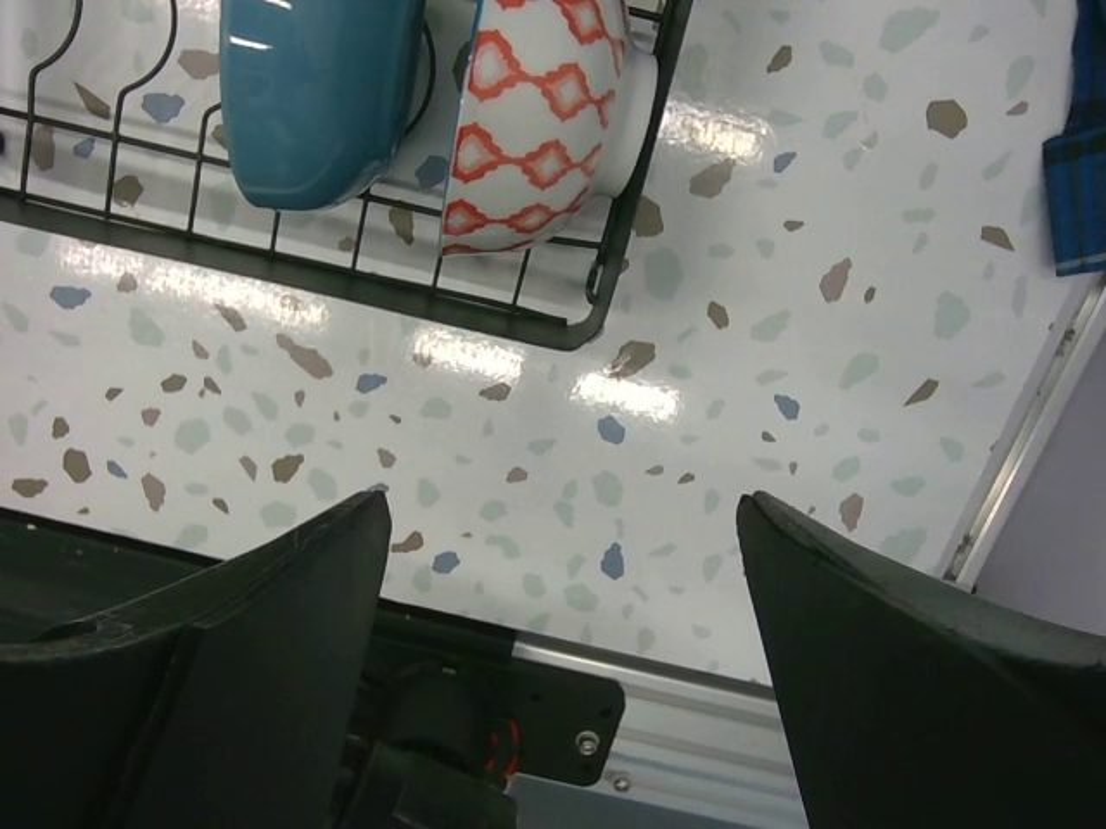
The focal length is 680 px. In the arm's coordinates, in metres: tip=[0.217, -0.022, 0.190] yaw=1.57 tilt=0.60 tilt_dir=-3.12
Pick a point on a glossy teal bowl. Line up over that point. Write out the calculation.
Glossy teal bowl: at (317, 73)
Going straight down, the gripper lands at: (571, 355)
Offset right in the image: about -0.069 m
Offset up in the image: about 0.101 m
Image right, in the arm's axes = (cos(yaw), sin(yaw)) = (cos(1.57), sin(1.57)) = (0.001, 1.000)
Image up, in the arm's axes = (-sin(yaw), cos(yaw)) = (-1.000, 0.001)
Move = offset right * image right + offset up * image up = -0.069 * (0.001, 1.000) + 0.101 * (-1.000, 0.001) = (-0.101, -0.069) m
Goal = tip + move = (0.217, -0.022) + (-0.101, -0.069) = (0.116, -0.091) m
Distance to move = sqrt((-0.101)^2 + (-0.069)^2) = 0.122 m
Already lined up (within 0.02 m)? 0.122 >= 0.02, so no
